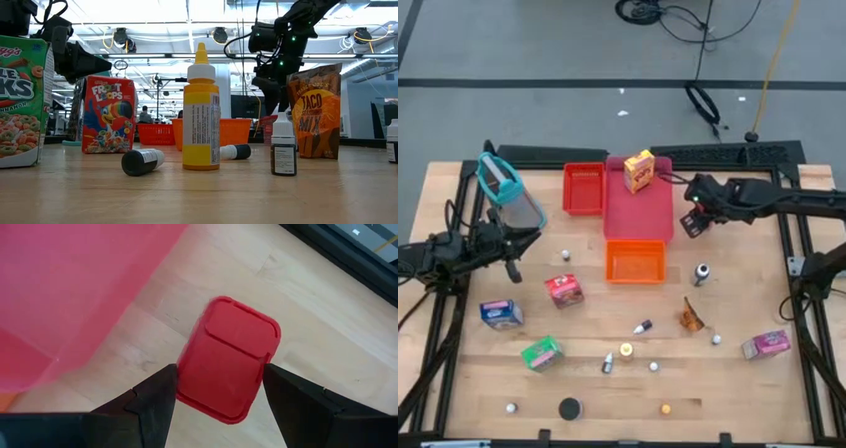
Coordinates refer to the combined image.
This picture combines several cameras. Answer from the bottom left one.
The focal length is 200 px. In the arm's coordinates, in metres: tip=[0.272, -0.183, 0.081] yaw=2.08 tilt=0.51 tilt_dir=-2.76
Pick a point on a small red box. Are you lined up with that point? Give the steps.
Small red box: at (227, 368)
Going straight down, the gripper lands at: (219, 370)
Error right in the image ≈ 0.004 m
Error up in the image ≈ 0.001 m
Image right, in the arm's axes = (cos(yaw), sin(yaw)) = (cos(2.08), sin(2.08)) = (-0.487, 0.873)
Image up, in the arm's axes = (-sin(yaw), cos(yaw)) = (-0.873, -0.487)
Move = error right · image right + error up · image up = 0.004 · (-0.487, 0.873) + 0.001 · (-0.873, -0.487) = (-0.003, 0.003) m
New position = tip + move = (0.272, -0.183) + (-0.003, 0.003) = (0.269, -0.180) m
Length of the move = √((-0.003)² + 0.003²) = 0.004 m
Lined up (within 0.02 m)? 0.004 < 0.02, so yes
